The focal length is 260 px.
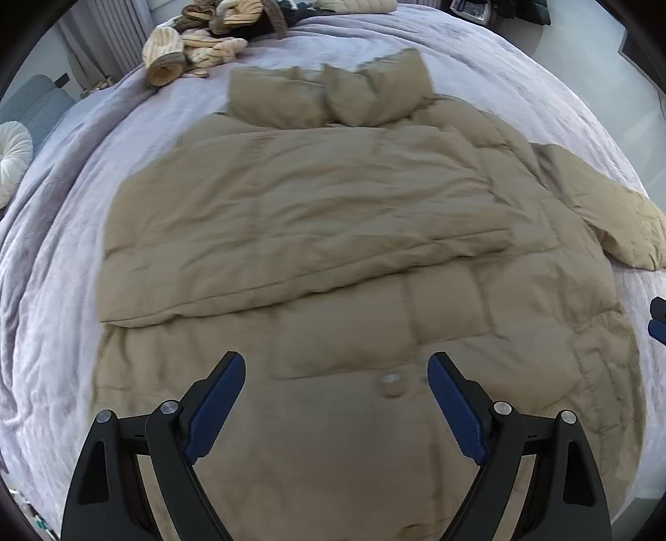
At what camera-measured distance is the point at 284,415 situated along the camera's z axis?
0.422 ft

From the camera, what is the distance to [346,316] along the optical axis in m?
0.15

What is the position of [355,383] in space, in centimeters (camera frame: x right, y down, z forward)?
(1.2, 5.5, 13.5)

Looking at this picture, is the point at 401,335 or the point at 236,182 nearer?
the point at 401,335

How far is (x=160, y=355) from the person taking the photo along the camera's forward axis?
148 millimetres

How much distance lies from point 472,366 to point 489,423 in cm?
8.1

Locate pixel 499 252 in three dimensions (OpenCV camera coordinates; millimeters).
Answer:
(124, -24, 164)

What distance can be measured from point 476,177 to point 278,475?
0.26 m

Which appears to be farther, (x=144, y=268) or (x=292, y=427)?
(x=144, y=268)

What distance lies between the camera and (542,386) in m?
0.12

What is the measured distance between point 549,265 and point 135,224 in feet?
1.18

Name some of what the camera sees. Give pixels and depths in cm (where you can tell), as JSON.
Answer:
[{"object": "round white cushion", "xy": [12, 154]}, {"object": "tan puffer jacket", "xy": [333, 250], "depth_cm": 15.0}, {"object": "lilac-grey bedspread", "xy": [62, 250]}, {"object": "snap button", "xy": [391, 380], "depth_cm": 13.5}]

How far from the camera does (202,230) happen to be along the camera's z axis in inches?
6.53

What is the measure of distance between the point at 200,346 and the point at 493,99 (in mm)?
493

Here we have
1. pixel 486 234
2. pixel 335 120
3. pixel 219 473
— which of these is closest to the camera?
pixel 219 473

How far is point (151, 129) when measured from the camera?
1.012ft

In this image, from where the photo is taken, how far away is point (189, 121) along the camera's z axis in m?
0.29

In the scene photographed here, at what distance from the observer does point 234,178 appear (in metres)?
0.17
